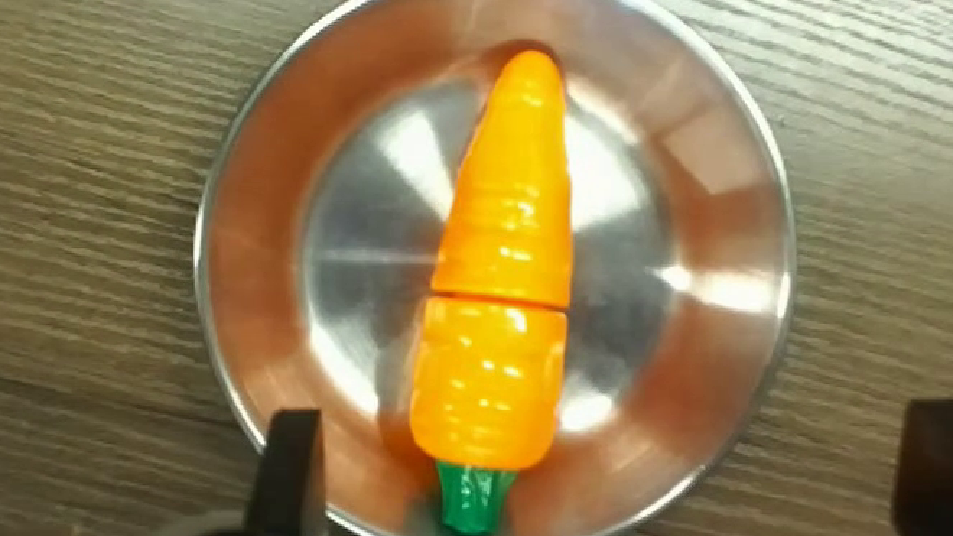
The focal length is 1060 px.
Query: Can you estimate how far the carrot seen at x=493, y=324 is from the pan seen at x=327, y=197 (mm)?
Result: That's roughly 57 millimetres.
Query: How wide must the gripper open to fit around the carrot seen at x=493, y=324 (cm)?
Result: That'd be about 3.2 centimetres.
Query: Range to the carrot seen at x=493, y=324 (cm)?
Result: Looks like 23.9 centimetres.
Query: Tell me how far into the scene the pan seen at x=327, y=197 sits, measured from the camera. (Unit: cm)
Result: That's 26.4 centimetres.
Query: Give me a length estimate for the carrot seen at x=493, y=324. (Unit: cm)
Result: I make the carrot seen at x=493, y=324 about 11.4 centimetres.
